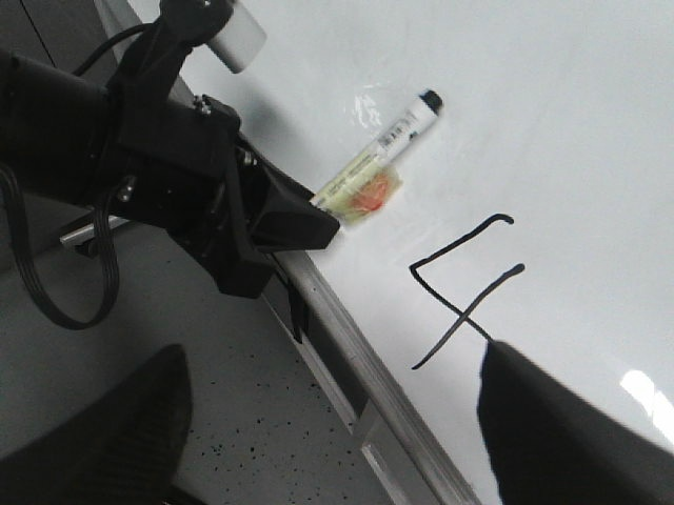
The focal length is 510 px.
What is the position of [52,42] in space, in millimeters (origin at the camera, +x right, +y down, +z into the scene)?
(-489, -337, 881)

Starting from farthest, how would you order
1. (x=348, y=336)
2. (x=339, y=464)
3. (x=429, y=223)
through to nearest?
(x=339, y=464) → (x=348, y=336) → (x=429, y=223)

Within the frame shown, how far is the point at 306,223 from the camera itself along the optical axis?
0.964 ft

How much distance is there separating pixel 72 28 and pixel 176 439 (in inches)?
38.21

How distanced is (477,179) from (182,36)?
167mm

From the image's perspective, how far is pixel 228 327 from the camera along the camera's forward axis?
4.055ft

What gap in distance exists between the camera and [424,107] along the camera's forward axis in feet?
0.967

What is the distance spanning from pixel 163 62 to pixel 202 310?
3.606 ft

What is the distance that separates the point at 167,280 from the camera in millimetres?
1301

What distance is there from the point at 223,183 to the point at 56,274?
1250mm

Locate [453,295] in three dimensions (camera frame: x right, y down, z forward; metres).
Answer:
(0.064, 0.030, 0.293)

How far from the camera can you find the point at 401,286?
31.1 centimetres

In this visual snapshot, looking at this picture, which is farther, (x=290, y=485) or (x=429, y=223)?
(x=290, y=485)

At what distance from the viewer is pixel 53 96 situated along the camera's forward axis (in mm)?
203

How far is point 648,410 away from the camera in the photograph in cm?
24.1

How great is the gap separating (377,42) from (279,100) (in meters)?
0.083

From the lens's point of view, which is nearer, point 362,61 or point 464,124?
point 464,124

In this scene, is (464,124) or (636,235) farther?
(464,124)

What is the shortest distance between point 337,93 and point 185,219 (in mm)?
147

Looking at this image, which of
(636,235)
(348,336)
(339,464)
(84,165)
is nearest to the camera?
(84,165)

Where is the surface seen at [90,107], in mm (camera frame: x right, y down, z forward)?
(-102, -55, 212)

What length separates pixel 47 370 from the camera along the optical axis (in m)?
1.196

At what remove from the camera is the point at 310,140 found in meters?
0.353
